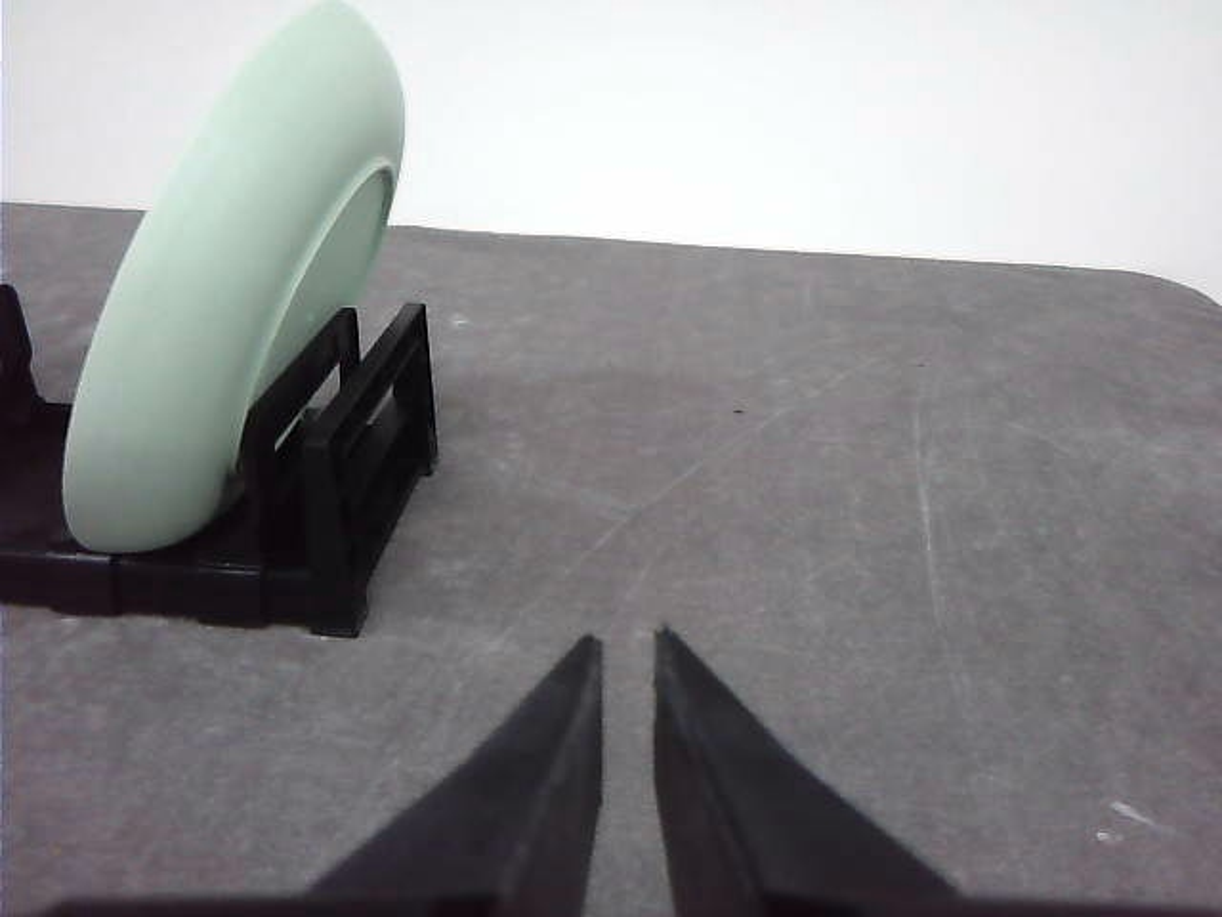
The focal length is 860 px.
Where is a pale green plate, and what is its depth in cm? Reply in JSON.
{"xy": [260, 237], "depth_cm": 22.3}
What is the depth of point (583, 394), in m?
0.466
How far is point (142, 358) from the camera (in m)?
0.214
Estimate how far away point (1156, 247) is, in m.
0.689
